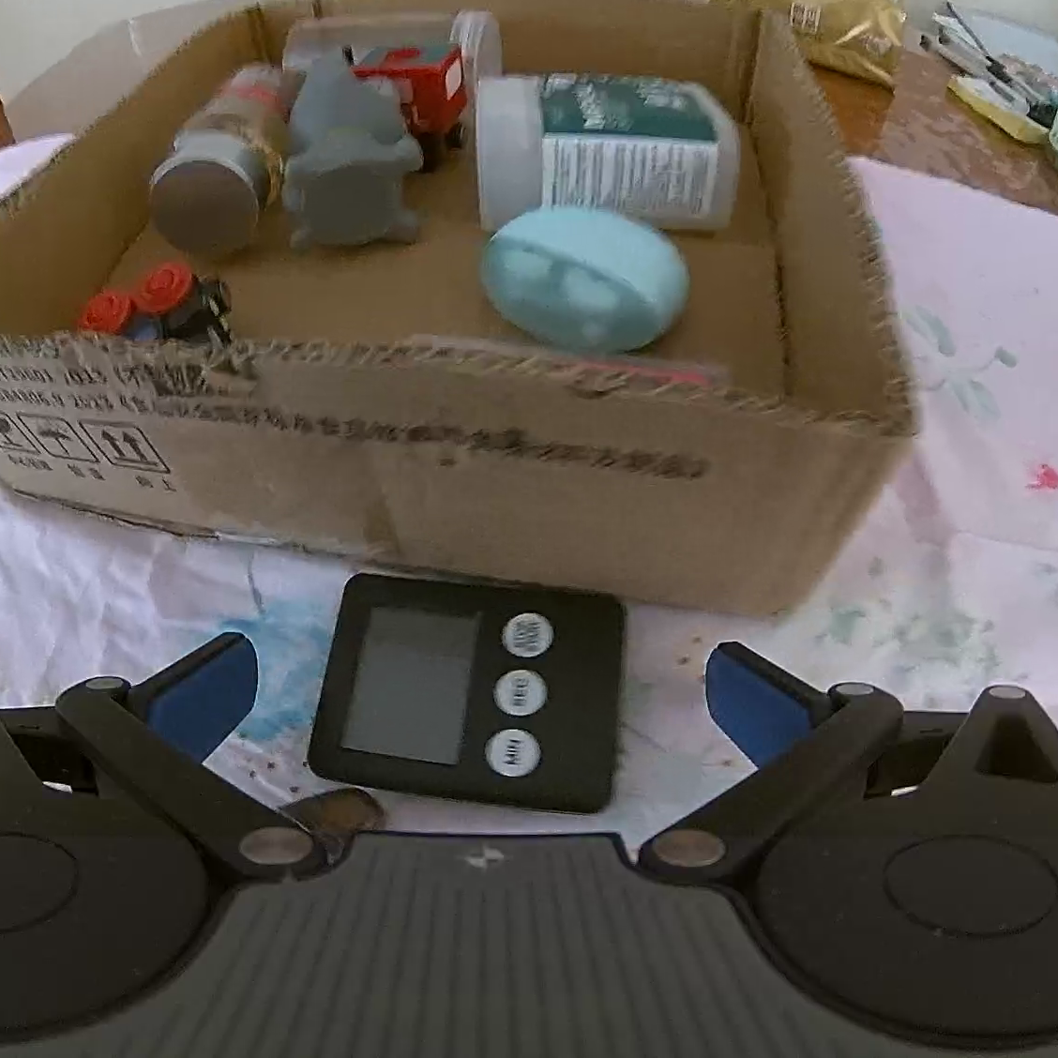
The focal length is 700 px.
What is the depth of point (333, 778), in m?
0.145
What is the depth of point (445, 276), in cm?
21.2
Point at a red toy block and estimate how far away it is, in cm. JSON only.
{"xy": [419, 88], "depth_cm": 22.2}
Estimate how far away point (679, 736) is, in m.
0.149
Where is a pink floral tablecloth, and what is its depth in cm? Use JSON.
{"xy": [1005, 515], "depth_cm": 17.2}
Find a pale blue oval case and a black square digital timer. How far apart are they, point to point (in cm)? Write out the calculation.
Pale blue oval case: at (588, 278), depth ~ 17.9 cm
Black square digital timer: at (468, 690), depth ~ 15.2 cm
Offset in the image plane ~ 10.5 cm
Depth offset = 17.9 - 15.2 = 2.7 cm
Straight-line distance = sqrt(offset in the image plane**2 + depth offset**2) = sqrt(10.5**2 + 2.7**2) = 10.8 cm
